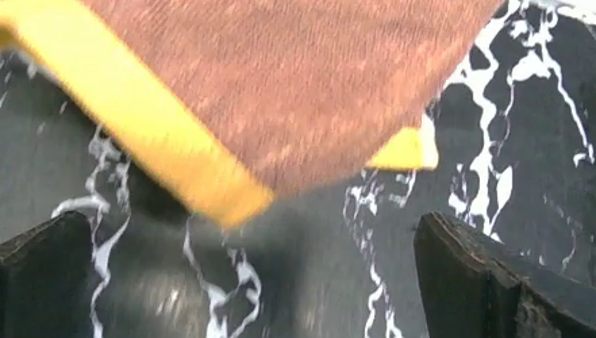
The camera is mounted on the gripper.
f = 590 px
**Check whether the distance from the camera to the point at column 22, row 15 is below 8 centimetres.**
no

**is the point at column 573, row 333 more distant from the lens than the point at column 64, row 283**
no

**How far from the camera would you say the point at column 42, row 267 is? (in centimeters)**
11.6 centimetres

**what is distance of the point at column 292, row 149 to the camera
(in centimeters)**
13.3 centimetres

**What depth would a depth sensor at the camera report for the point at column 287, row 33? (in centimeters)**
13.1 centimetres

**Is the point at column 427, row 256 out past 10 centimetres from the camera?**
yes

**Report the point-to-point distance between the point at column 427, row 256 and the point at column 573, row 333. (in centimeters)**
6.4 centimetres

